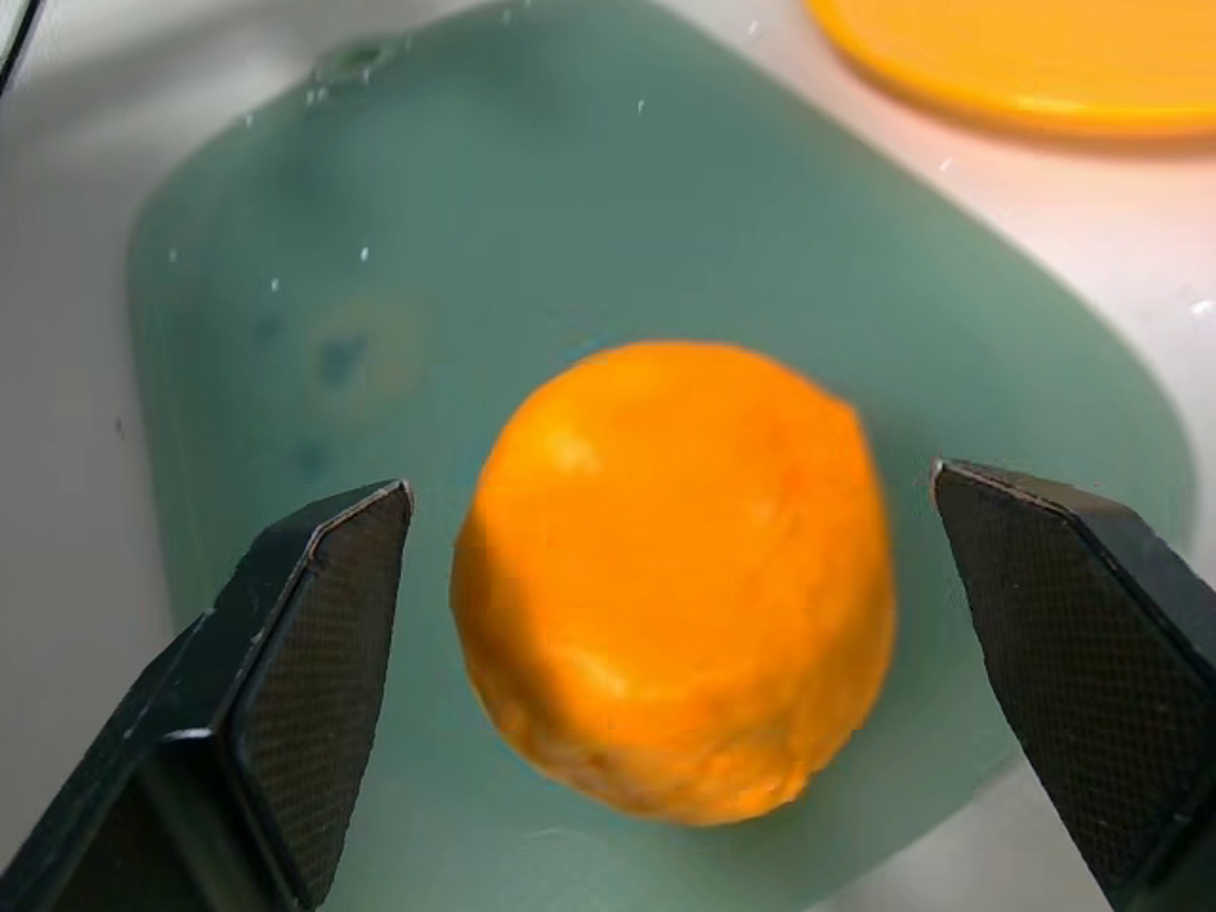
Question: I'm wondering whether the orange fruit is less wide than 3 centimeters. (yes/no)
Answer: No

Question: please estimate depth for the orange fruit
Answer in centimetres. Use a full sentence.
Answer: The camera sees the orange fruit at a depth of 8.2 centimeters.

